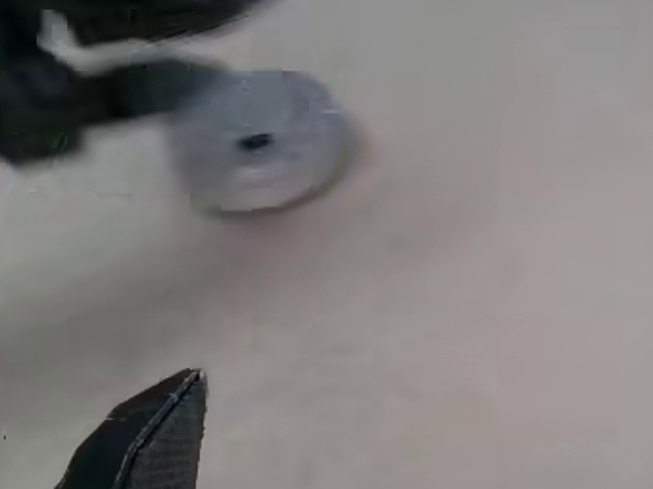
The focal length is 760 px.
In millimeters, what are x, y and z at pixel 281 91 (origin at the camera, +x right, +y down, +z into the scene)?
(-24, -84, 420)

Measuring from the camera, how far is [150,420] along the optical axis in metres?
0.086

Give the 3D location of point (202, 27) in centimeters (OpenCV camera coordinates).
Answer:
(-4.2, -7.4, 26.5)

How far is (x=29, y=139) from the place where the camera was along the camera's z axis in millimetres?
241

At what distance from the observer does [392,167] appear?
408 mm

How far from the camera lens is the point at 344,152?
431 mm

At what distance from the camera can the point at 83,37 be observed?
25.1 cm

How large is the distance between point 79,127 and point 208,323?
0.393ft

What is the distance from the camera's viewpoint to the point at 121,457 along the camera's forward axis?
79mm

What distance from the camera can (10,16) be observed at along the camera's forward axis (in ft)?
0.792

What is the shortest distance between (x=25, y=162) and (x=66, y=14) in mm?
48

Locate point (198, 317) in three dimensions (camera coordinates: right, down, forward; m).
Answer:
(-0.057, 0.033, 0.345)

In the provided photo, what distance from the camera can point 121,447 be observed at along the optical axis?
0.263 feet

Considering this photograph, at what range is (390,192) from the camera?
1.280ft
